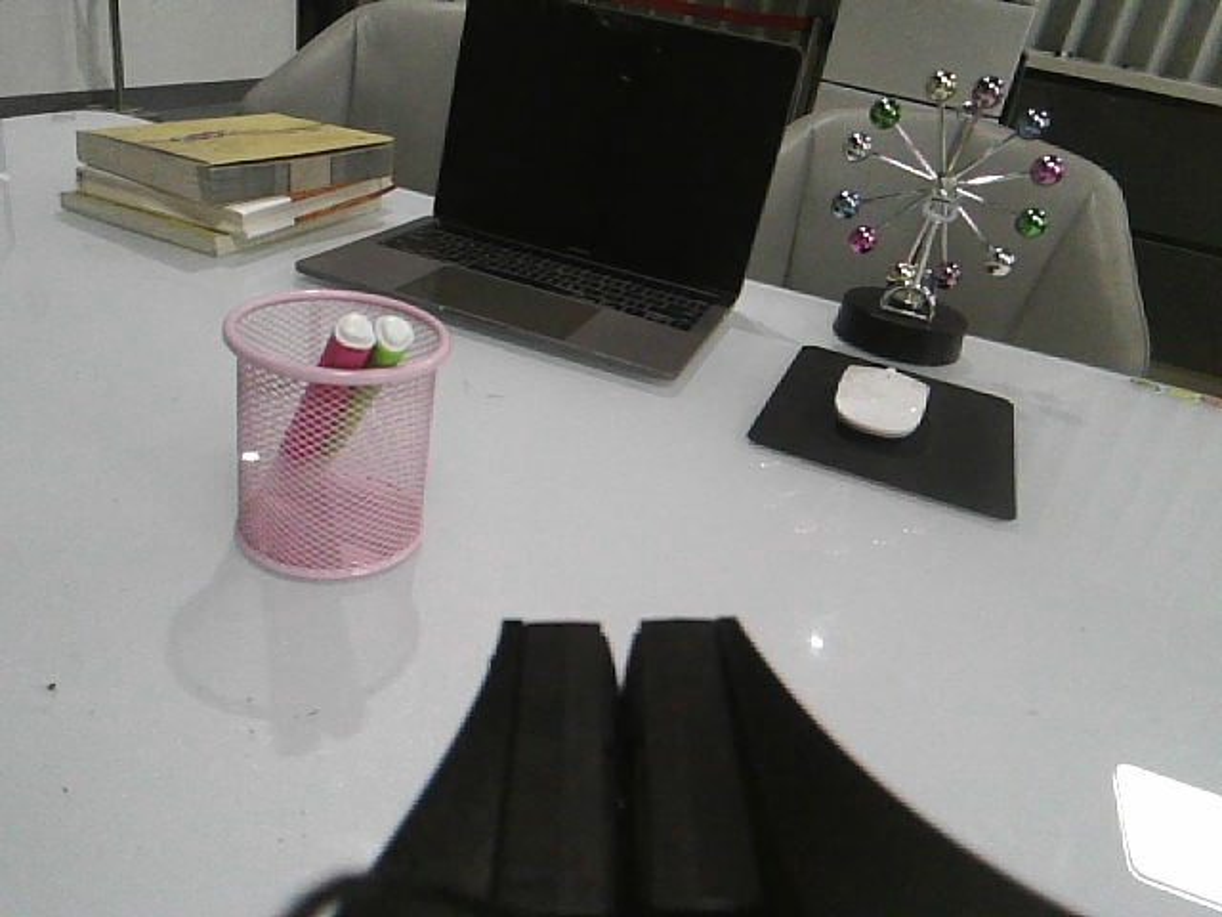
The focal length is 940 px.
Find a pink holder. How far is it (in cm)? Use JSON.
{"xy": [333, 440], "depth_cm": 36.9}
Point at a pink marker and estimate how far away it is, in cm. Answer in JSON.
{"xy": [350, 344], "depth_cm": 34.6}
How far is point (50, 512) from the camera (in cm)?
41.3
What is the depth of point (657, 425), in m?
0.589
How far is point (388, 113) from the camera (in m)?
1.243
